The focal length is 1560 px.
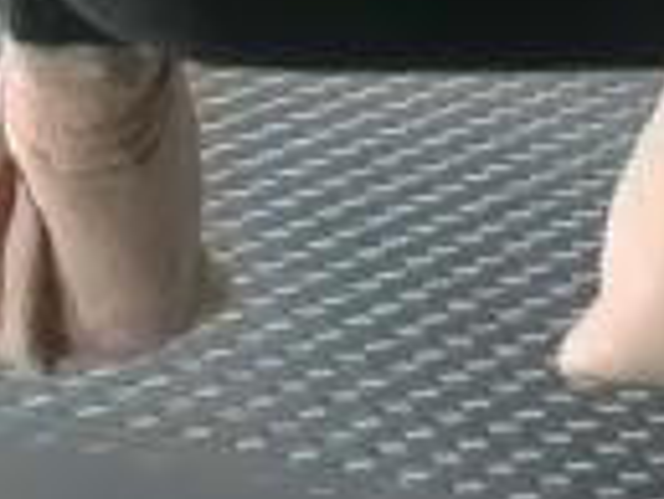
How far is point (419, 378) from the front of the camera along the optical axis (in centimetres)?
59.7

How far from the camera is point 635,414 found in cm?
59.6

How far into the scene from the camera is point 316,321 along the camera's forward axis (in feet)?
2.010

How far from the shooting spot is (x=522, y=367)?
60.6 cm

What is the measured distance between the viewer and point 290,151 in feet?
2.249

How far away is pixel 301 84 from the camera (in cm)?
72.1

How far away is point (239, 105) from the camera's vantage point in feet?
2.315

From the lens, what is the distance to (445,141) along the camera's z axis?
2.307 ft

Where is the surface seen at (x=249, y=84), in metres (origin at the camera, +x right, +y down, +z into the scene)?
(-0.038, -0.076, 0.717)

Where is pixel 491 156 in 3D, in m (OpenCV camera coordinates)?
(0.071, -0.042, 0.699)

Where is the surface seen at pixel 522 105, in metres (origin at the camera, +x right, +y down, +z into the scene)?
(0.089, -0.067, 0.728)

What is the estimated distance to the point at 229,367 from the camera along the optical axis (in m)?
0.590
